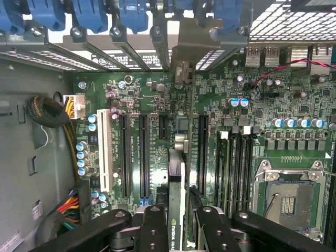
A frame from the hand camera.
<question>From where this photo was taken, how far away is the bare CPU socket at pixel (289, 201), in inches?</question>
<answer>Close to 8.8 inches.</answer>
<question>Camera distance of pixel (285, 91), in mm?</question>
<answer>It's about 209 millimetres away.</answer>
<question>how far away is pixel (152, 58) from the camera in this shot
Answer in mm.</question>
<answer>154 millimetres.</answer>
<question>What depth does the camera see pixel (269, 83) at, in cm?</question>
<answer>Roughly 20.2 centimetres.</answer>
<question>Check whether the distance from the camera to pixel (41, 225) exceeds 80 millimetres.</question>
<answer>yes</answer>
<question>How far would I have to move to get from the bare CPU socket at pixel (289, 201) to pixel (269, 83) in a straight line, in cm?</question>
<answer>Looks like 13.1 centimetres.</answer>
